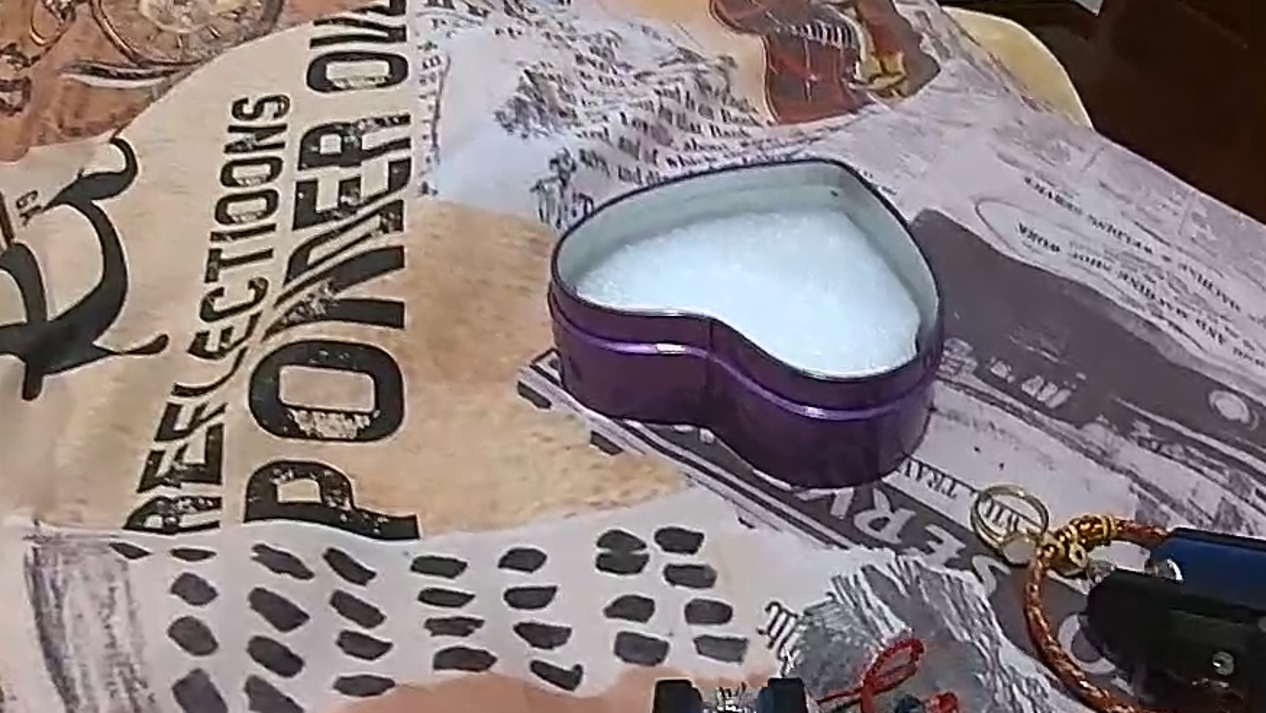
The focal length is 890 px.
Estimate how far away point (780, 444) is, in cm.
20.6
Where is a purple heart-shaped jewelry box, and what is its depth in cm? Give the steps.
Pixel: (632, 364)
Edge pixels: (552, 323), (942, 323)
Size in the image = 942 − 552 = 390 px
Actual size ≈ 9.3 cm
Depth = focal length × actual size / size in the image = 890 × 9.3 / 390 = 21.2 cm
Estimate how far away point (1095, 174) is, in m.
0.318
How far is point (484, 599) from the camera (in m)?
0.178
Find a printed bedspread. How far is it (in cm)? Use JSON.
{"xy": [206, 580], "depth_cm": 14.6}
